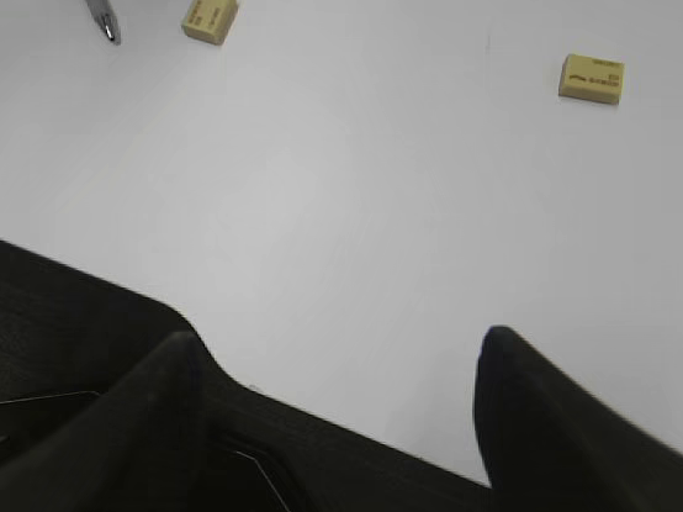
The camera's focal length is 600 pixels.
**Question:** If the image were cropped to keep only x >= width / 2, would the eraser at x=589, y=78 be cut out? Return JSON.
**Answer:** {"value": "no"}

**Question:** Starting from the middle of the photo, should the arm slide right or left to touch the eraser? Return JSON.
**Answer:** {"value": "right"}

